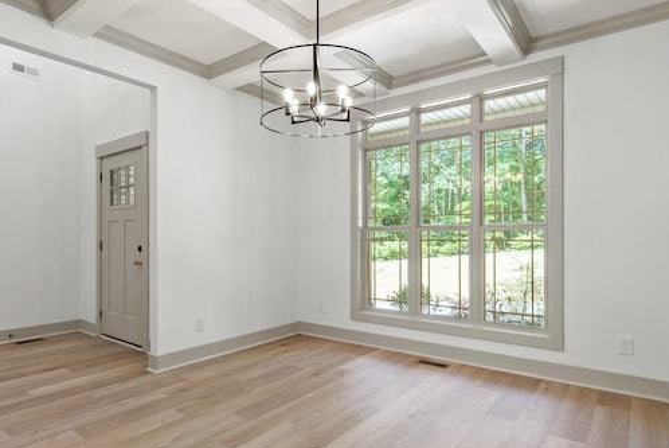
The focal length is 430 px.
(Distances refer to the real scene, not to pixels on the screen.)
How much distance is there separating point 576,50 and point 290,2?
92.6 inches

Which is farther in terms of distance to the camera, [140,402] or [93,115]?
[93,115]

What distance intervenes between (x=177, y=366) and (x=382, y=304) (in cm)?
225

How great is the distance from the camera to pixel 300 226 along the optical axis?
5369 mm

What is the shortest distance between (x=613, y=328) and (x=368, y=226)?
2412 mm

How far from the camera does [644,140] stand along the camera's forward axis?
3399 millimetres

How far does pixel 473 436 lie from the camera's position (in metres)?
2.59

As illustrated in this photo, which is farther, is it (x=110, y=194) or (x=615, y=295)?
(x=110, y=194)

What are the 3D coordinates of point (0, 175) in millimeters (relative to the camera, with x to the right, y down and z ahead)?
(-3792, -550, 4609)

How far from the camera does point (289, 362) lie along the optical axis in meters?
4.01

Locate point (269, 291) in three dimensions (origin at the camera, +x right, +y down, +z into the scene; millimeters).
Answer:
(-771, 790, 4936)

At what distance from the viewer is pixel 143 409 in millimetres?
2826

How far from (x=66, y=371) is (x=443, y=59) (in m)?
4.47

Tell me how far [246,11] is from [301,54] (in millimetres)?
722

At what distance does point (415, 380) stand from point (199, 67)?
351cm

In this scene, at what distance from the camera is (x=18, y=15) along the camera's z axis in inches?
112

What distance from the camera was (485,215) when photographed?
419 centimetres

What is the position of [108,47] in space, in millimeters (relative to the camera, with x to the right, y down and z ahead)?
(-1863, -1441, 3452)

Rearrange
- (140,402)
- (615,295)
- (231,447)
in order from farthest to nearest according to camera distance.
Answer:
(615,295)
(140,402)
(231,447)

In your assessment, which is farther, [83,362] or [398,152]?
[398,152]

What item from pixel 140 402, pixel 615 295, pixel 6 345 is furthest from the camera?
pixel 6 345

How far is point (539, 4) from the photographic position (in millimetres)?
3294

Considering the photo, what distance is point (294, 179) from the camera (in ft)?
17.6
